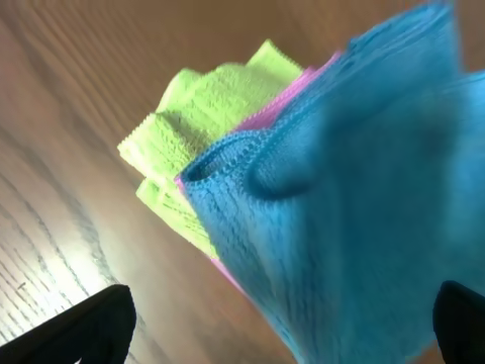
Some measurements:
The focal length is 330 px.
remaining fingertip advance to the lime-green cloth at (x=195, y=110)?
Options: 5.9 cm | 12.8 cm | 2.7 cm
12.8 cm
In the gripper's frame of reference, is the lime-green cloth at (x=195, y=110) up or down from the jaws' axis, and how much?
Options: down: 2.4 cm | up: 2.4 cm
up: 2.4 cm
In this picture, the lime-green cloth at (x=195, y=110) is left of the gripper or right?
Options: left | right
left
